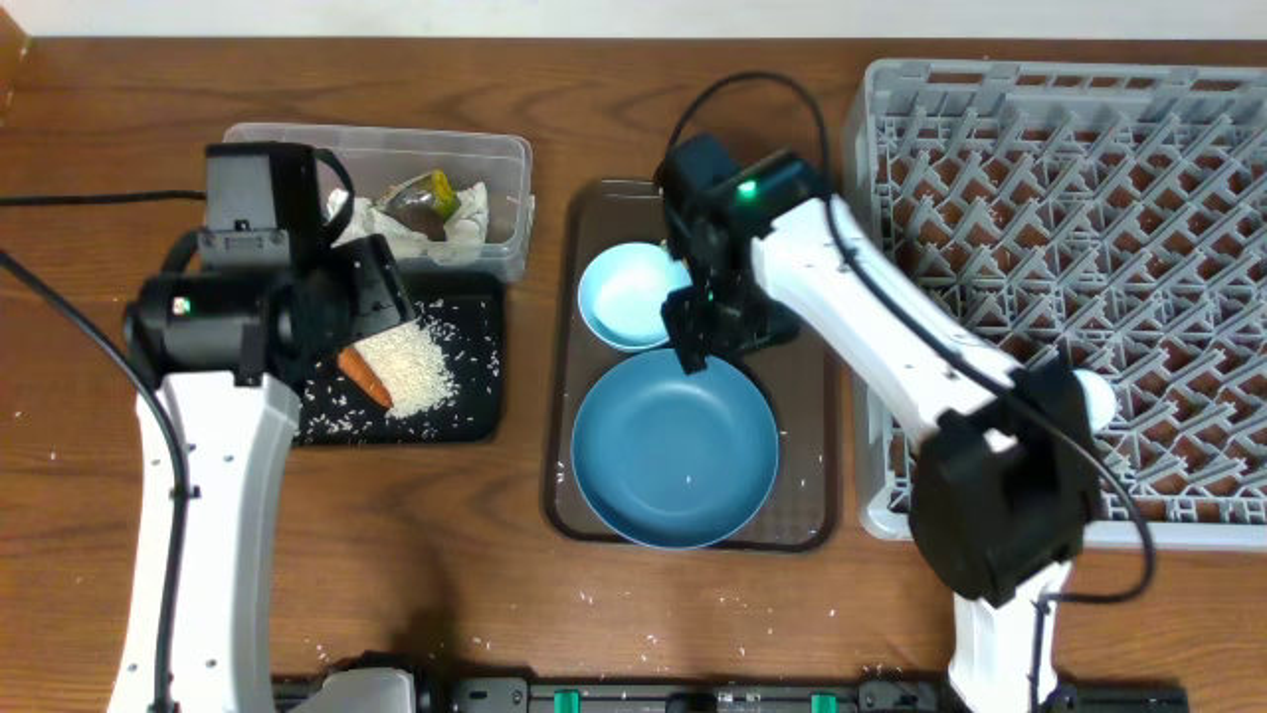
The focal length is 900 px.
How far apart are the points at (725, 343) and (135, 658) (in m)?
0.481
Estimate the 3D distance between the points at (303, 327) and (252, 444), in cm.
7.3
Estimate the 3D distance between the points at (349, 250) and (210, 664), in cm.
31.0
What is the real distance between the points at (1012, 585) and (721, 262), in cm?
26.7
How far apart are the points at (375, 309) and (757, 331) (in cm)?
30.8
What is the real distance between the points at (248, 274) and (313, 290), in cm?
4.0
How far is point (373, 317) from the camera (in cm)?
63.1
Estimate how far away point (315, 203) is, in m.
0.535
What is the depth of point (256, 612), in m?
0.429
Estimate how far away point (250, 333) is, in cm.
44.2
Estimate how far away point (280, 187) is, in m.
0.509
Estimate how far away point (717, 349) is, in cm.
74.5
